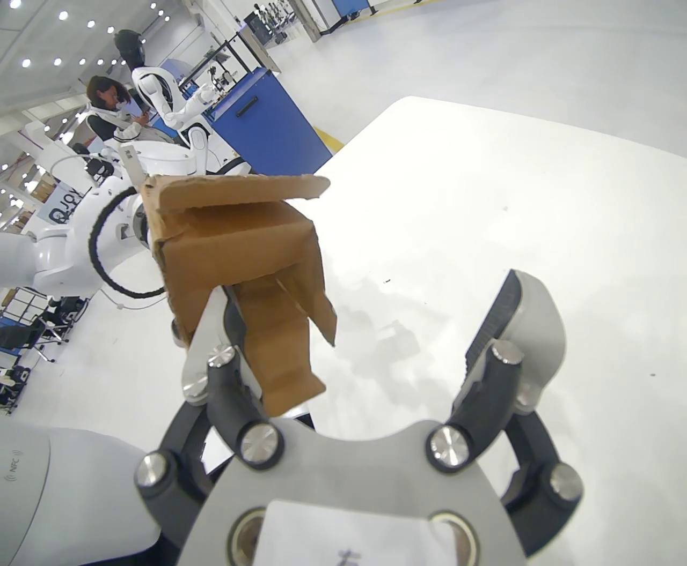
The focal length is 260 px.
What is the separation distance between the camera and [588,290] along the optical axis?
278 millimetres

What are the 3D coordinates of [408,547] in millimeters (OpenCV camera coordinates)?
(9, 48, 42)

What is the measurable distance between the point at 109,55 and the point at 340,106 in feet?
16.92

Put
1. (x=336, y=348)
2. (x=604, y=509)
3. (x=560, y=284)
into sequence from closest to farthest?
(x=604, y=509)
(x=560, y=284)
(x=336, y=348)

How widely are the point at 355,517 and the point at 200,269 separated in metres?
0.12

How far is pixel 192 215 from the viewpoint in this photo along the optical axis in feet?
0.41

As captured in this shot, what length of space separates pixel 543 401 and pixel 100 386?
369.1cm

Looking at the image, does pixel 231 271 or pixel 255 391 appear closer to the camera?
pixel 255 391

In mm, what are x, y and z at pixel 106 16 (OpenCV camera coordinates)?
(-4561, -4678, 4047)

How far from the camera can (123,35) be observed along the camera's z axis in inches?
68.87

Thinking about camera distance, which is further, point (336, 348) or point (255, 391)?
point (336, 348)

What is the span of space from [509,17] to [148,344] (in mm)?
4338

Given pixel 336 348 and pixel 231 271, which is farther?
pixel 336 348

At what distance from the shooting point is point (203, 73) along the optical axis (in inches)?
134.79

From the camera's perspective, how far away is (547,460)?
0.07 m

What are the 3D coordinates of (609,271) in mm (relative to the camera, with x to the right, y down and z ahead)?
(282, 1, 276)

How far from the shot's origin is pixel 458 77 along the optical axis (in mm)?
1948

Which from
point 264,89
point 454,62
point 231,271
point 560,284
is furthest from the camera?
point 454,62

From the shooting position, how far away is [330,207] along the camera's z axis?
2.009 ft

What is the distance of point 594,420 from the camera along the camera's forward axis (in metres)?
0.22

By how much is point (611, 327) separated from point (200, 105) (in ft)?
8.88

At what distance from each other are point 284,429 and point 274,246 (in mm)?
98

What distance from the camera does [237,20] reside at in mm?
4448
